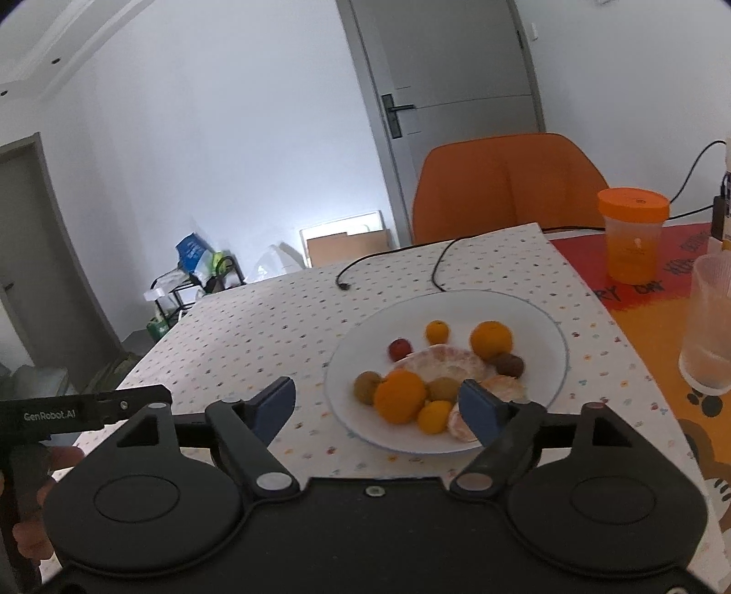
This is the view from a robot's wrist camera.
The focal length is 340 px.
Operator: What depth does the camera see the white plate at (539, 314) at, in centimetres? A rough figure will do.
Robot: about 29 centimetres
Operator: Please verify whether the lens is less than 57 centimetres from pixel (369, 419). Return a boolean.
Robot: true
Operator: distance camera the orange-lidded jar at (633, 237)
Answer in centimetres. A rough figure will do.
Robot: about 32 centimetres
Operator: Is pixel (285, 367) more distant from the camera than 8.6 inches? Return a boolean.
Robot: true
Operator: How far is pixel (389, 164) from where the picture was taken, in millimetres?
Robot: about 1641 millimetres
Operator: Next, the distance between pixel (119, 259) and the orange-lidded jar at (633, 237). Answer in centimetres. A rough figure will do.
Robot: about 293 centimetres
